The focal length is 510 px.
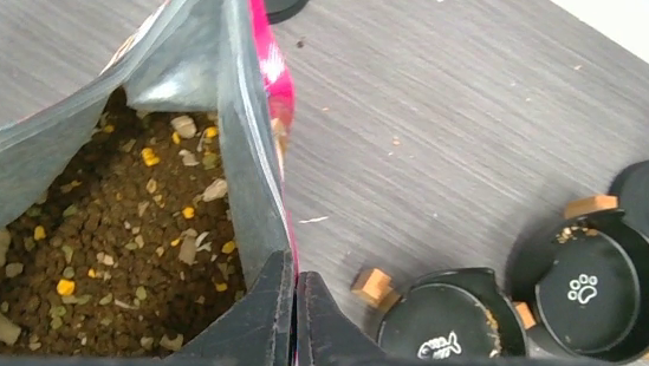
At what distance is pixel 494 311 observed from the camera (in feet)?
1.411

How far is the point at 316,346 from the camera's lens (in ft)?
0.281

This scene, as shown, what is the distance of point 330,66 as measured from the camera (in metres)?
0.487

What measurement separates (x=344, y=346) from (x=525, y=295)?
1.274 ft

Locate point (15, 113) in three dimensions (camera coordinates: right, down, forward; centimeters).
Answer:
(-26.2, -5.8, 42.6)

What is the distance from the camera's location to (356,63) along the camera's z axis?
0.493 m

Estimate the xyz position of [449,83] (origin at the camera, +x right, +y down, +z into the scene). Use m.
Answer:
(0.120, -0.095, 0.506)

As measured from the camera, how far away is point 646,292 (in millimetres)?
458

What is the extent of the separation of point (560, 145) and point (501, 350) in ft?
0.698

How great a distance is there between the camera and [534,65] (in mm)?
527

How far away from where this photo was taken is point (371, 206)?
1.523 feet

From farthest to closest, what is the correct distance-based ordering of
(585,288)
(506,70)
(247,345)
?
(506,70)
(585,288)
(247,345)

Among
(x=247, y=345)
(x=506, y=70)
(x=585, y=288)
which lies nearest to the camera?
(x=247, y=345)

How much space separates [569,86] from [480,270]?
0.248m

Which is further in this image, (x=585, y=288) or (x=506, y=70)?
(x=506, y=70)

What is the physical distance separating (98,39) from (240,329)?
1.419 feet

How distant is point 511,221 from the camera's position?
19.11 inches

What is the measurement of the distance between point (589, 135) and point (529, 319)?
21.0 cm

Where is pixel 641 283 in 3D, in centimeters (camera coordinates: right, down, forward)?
(28.5, 9.1, 46.1)

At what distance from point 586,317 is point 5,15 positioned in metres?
0.576

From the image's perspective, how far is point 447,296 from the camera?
1.417 feet

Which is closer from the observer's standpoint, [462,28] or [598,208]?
[598,208]

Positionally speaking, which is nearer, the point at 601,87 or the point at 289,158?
the point at 289,158
